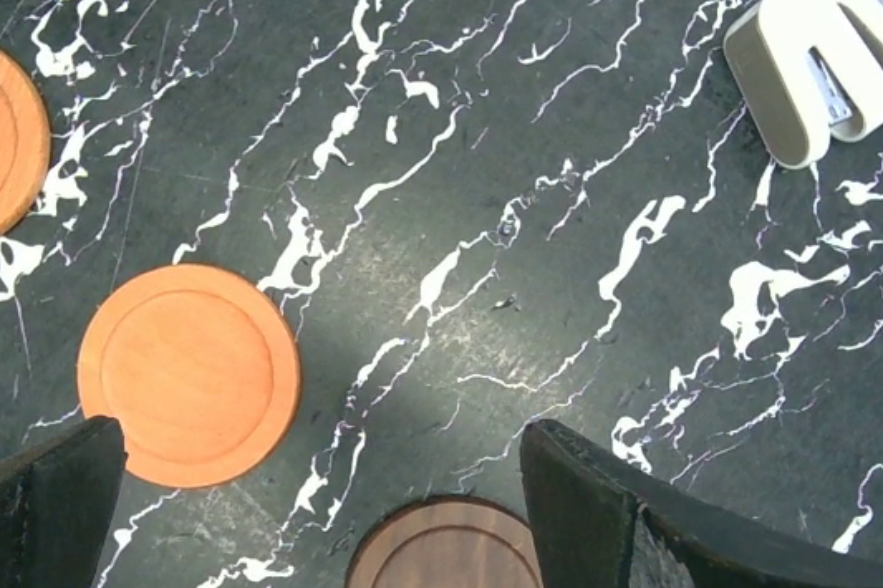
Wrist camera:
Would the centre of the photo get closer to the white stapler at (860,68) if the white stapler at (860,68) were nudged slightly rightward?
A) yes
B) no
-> B
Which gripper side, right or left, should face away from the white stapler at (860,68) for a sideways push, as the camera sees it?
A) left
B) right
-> A
